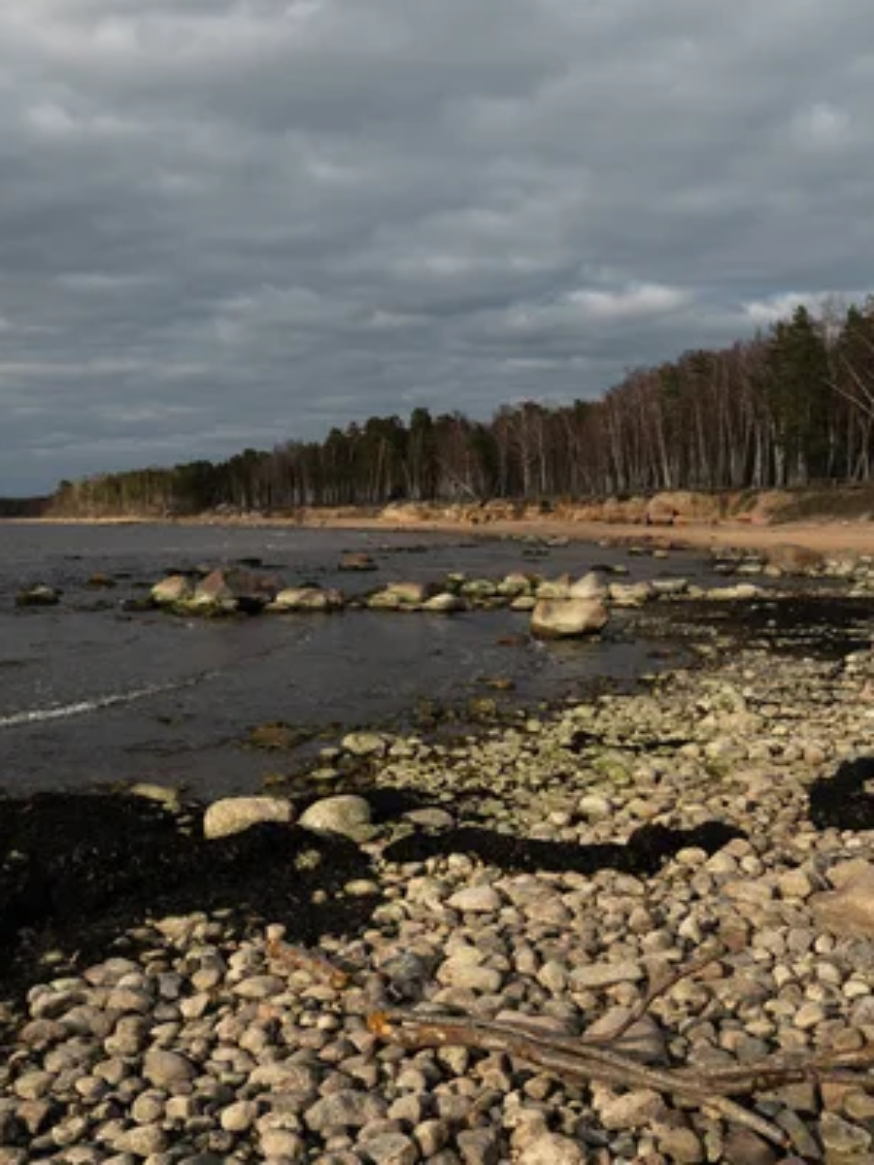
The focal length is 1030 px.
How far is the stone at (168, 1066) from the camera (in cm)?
554.3
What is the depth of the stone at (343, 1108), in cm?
505.9
